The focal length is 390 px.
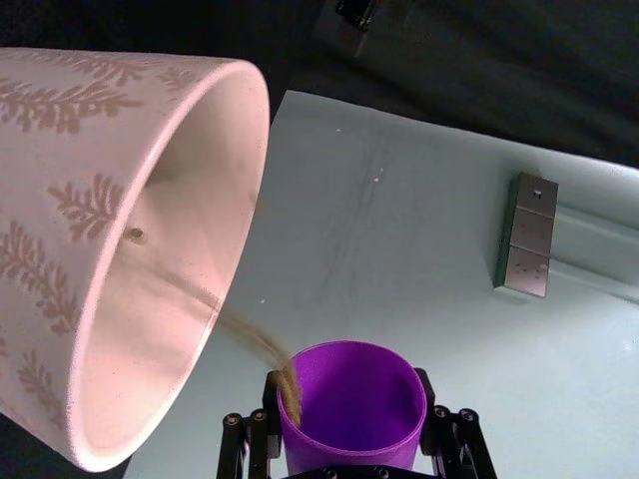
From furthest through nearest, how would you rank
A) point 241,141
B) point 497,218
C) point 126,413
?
point 497,218 → point 241,141 → point 126,413

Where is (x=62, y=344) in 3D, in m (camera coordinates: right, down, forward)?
(-0.049, 0.020, 0.074)

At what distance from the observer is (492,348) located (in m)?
0.757

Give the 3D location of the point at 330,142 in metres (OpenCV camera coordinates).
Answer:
(0.026, -0.213, 0.856)

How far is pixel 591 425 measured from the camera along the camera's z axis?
0.730 meters

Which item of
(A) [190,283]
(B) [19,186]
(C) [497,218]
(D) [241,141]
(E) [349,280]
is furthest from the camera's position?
(C) [497,218]

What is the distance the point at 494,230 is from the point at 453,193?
116 mm

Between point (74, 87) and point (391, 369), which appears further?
point (391, 369)

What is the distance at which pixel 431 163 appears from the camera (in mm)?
864

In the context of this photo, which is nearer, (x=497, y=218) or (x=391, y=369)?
(x=391, y=369)

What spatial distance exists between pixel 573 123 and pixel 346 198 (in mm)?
494

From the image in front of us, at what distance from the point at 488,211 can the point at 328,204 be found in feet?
1.138

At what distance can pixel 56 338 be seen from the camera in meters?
0.074

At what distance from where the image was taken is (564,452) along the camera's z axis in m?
0.711

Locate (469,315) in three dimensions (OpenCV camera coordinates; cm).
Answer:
(29.7, 14.9, 77.2)

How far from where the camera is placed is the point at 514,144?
0.890 metres

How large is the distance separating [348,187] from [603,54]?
1.706ft

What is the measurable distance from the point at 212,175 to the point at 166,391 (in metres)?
0.095

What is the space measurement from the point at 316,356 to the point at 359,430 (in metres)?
0.037

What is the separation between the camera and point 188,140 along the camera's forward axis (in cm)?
16.7

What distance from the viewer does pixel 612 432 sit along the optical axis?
2.395ft

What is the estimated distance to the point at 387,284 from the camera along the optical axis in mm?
774

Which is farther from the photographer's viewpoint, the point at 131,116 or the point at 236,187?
the point at 236,187
